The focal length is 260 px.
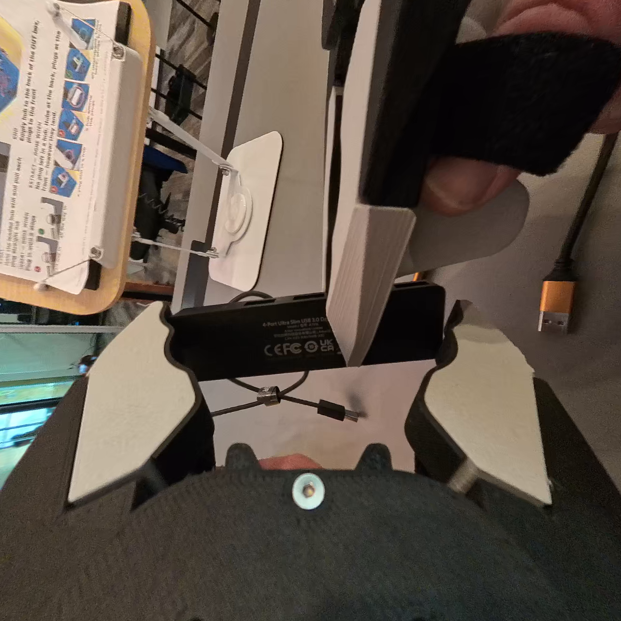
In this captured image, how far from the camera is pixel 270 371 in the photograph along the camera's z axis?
0.112m

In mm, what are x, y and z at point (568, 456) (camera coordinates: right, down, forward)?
(57, 33, 58)

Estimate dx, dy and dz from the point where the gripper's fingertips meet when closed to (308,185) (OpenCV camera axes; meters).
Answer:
(-0.003, -0.139, 0.167)

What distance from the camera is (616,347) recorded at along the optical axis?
133 millimetres

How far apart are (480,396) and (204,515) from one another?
7.1 centimetres

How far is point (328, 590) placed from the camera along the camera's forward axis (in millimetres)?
38

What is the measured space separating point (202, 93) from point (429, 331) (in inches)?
133.32

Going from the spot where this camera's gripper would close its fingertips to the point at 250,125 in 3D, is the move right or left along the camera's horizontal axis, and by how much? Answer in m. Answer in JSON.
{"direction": "left", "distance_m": 0.095}

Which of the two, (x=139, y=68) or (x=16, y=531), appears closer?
(x=16, y=531)

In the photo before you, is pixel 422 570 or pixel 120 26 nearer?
pixel 422 570

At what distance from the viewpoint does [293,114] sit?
0.338 metres

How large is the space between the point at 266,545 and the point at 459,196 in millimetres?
83

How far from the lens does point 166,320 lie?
0.102 metres

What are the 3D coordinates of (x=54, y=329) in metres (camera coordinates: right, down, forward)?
(-3.194, 0.236, 3.250)

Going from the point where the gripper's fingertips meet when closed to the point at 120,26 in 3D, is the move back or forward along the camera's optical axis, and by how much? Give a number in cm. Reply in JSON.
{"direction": "forward", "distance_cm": 10.8}

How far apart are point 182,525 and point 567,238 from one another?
20.5 centimetres

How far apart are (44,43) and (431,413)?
0.460 m

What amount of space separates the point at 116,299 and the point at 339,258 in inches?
12.75

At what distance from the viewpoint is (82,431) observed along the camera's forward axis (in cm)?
6.3

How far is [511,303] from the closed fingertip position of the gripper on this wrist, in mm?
130

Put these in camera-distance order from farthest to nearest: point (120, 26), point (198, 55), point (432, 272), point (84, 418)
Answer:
point (198, 55) > point (120, 26) > point (432, 272) > point (84, 418)

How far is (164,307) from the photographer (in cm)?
10.7

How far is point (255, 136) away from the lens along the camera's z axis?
1.320ft

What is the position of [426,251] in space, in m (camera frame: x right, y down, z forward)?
(0.036, -0.018, 0.080)

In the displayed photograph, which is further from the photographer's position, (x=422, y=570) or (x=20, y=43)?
(x=20, y=43)

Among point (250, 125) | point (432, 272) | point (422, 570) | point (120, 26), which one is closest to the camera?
point (422, 570)

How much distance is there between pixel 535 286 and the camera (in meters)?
0.157
